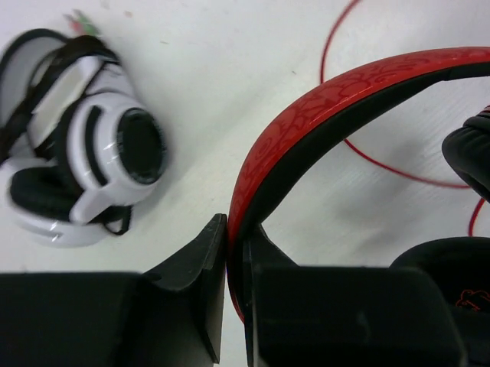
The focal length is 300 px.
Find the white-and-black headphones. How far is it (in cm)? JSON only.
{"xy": [97, 162], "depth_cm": 22.5}
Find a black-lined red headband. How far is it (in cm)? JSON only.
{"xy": [334, 110], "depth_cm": 9.7}
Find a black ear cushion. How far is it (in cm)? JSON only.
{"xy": [467, 145], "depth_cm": 12.5}
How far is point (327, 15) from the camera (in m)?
0.256
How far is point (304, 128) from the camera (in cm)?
9.9
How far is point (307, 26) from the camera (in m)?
0.260
